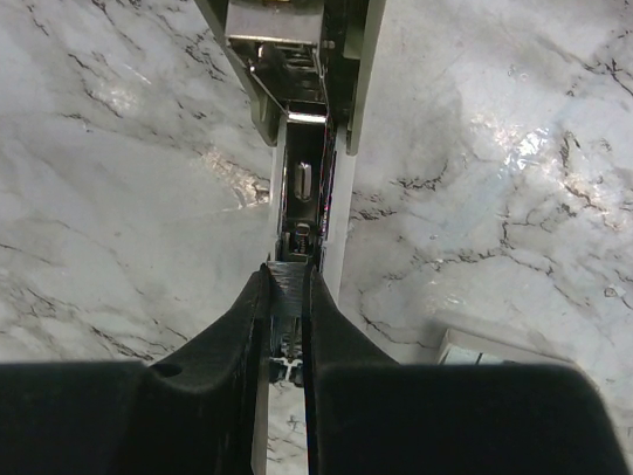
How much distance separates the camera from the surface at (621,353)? 181 mm
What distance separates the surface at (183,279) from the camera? 191 mm
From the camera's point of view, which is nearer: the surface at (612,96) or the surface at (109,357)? The surface at (612,96)
